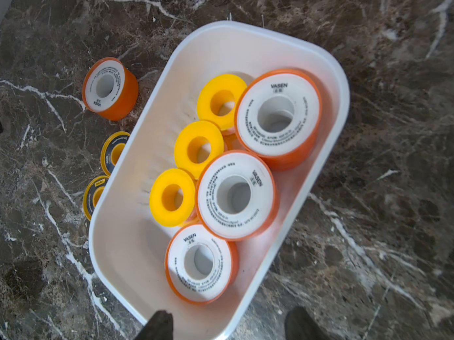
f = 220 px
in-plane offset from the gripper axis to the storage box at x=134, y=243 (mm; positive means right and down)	-107, 68
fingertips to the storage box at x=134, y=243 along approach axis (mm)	133
